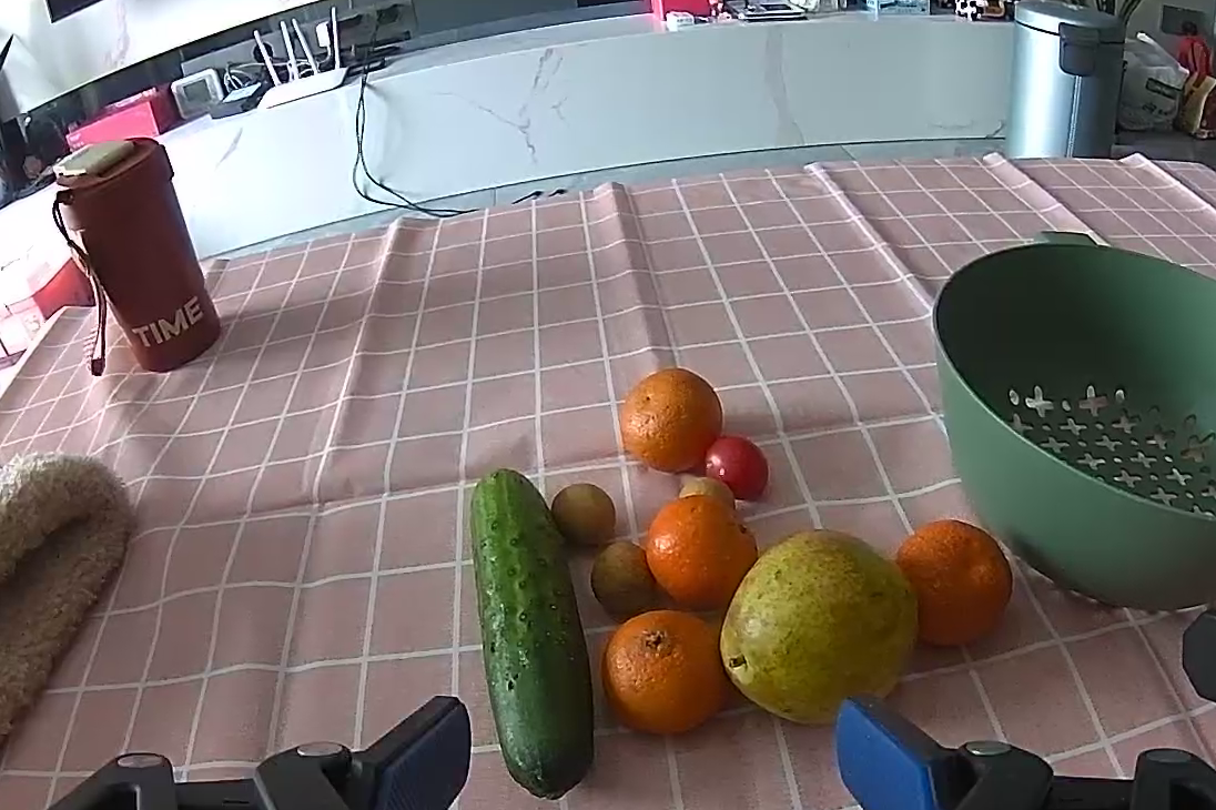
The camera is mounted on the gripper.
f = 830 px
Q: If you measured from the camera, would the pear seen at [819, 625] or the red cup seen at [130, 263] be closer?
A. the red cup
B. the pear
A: B
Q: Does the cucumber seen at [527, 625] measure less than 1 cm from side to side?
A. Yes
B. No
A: B
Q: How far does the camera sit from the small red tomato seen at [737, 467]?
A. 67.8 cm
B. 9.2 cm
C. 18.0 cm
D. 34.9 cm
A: D
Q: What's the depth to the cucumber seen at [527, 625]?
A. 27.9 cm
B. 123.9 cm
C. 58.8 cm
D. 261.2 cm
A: A
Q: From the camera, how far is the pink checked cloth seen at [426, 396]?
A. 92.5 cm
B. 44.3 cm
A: B
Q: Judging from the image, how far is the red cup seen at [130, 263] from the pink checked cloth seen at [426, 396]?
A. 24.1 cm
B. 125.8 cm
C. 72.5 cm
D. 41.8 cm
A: A
